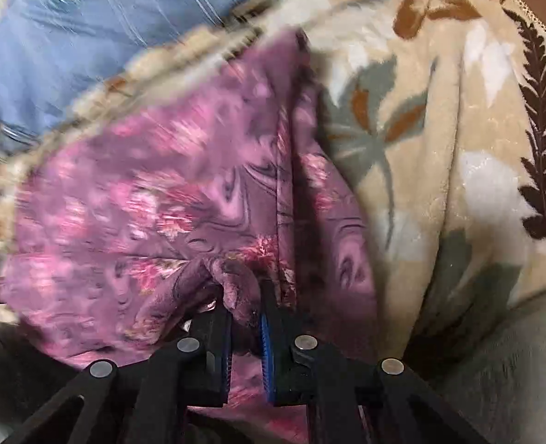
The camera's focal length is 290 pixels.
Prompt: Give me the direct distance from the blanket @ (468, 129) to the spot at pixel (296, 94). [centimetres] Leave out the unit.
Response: 12.2

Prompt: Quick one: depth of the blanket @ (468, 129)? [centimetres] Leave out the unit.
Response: 14.2

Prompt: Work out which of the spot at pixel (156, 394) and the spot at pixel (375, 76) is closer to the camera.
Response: spot at pixel (156, 394)

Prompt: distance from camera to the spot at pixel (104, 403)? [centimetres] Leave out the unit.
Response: 5.0

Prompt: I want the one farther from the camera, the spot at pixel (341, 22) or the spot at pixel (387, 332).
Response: spot at pixel (341, 22)

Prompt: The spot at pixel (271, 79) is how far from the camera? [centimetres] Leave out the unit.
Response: 18.6

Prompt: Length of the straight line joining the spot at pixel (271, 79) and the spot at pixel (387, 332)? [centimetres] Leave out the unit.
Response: 17.8

